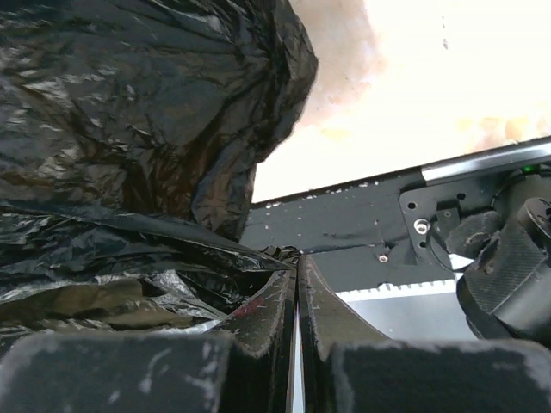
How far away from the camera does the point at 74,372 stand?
32mm

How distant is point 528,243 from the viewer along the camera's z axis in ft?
0.553

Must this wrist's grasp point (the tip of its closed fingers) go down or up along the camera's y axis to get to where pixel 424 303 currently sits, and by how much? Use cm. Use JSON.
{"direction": "down", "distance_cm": 7.5}

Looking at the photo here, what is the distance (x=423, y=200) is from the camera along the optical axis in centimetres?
30.6

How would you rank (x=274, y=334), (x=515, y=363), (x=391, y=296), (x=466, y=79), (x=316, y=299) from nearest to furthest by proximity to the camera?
(x=515, y=363), (x=274, y=334), (x=316, y=299), (x=466, y=79), (x=391, y=296)

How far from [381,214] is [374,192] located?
23 millimetres

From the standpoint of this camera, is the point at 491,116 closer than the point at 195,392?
No

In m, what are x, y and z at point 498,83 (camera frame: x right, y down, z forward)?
(0.158, -0.087, 0.250)

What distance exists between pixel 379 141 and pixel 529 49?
4.74 inches

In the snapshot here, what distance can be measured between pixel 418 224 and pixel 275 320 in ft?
0.875

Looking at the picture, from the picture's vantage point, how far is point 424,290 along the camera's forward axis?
351 millimetres

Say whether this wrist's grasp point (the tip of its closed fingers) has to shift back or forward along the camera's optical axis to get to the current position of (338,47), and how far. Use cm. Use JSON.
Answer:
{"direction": "forward", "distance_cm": 13.1}

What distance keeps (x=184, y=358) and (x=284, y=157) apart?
31.7cm

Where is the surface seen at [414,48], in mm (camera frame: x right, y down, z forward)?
(100, -114, 260)

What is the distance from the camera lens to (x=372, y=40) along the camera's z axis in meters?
0.268

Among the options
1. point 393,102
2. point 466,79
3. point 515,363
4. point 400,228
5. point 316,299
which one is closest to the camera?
point 515,363

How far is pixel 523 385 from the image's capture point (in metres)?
0.028

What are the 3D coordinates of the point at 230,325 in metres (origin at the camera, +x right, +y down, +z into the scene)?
(-0.009, 0.025, 0.080)

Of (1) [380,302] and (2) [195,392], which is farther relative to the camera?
(1) [380,302]

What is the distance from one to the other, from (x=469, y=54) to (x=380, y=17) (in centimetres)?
6.8

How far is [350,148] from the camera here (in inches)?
12.42

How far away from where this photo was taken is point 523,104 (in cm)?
25.1

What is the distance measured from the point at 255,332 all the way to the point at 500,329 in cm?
16.4

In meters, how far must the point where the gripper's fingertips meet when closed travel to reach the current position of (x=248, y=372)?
0.108

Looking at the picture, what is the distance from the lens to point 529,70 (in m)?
0.240

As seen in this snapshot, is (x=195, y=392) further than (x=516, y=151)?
No

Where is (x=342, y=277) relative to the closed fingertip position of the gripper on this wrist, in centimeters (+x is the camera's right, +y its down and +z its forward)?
(6.0, 5.2, 23.1)
